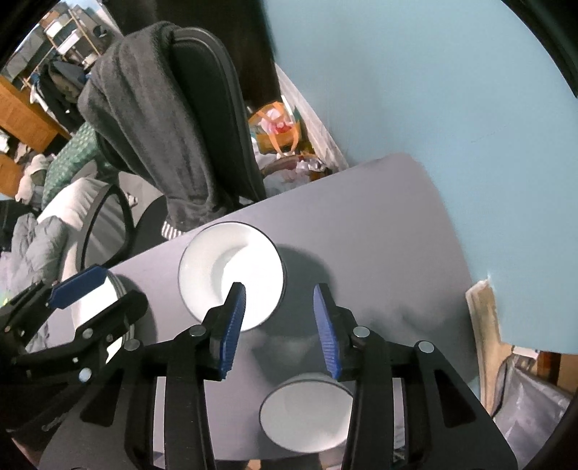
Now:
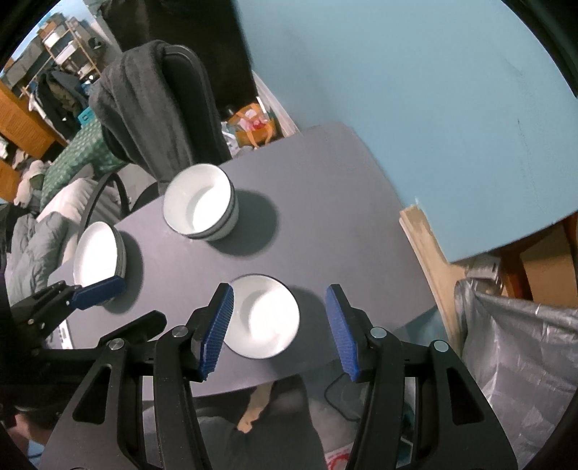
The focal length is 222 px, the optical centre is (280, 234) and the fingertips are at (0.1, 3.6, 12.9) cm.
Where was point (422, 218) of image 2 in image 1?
[490, 299]
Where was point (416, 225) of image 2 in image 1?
[483, 307]
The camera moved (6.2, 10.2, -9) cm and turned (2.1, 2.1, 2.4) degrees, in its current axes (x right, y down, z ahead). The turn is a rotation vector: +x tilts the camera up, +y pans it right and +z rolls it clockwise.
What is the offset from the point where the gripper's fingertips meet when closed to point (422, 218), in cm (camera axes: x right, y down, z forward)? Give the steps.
Same point in image 1: (490, 299)
Lens distortion: too large to triangulate
Estimated depth ≈ 28.1 cm
Right of the camera ≈ 21.0 cm
Down from the camera ≈ -2.3 cm
From the fingertips = (right, down, depth) - fingertips = (21.0, -2.3, 28.1) - (0.1, 3.6, 12.9) = (20.9, -5.9, 15.2) cm
Would the fingertips close on that exact spot? no
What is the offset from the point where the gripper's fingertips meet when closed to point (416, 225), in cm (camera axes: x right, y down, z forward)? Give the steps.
Same point in image 1: (483, 307)
Lens distortion: too large to triangulate
Estimated depth ≈ 28.2 cm
Right of the camera ≈ 19.9 cm
Down from the camera ≈ -1.3 cm
From the fingertips = (right, down, depth) - fingertips = (19.9, -1.3, 28.2) - (0.1, 3.6, 12.9) = (19.8, -4.9, 15.3) cm
Would the fingertips close on that exact spot? no
